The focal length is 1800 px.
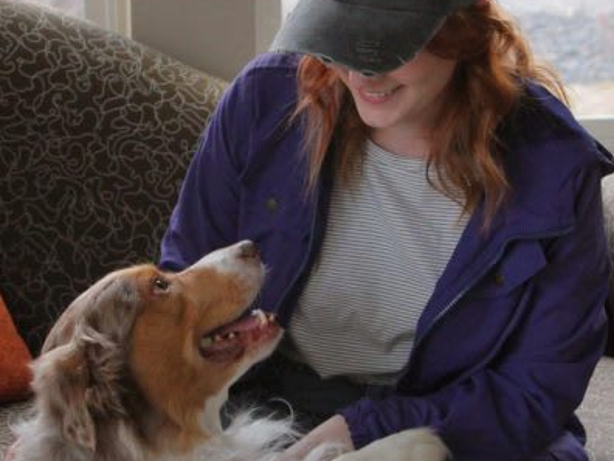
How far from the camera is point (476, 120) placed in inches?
88.2

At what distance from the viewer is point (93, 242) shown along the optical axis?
289 centimetres

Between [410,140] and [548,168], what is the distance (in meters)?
0.19

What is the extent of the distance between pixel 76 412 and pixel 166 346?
14cm

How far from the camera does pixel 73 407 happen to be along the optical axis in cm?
189

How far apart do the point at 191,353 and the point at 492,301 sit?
436mm

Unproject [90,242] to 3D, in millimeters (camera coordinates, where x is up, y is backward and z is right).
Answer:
(-20, -2885, -347)

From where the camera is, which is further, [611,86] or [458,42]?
[611,86]

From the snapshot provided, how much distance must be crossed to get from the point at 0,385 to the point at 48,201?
0.36 meters

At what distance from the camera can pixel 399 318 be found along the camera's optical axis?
7.54 ft

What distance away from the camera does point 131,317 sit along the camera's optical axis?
1.96 meters

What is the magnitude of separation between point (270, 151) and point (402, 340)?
299 millimetres

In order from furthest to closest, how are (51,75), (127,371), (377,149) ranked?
(51,75), (377,149), (127,371)

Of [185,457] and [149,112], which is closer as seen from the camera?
[185,457]

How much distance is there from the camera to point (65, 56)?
2953mm

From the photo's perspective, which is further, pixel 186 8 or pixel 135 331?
pixel 186 8

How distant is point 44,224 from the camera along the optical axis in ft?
9.46

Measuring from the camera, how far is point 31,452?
193cm

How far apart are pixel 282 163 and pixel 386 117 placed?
20 centimetres

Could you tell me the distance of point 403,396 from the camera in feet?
7.44

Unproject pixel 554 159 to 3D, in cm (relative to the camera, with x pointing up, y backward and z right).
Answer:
(9, -225, 31)

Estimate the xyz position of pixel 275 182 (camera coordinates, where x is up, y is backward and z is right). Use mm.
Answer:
(62, -2329, -41)

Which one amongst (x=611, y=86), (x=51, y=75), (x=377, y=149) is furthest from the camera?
(x=611, y=86)
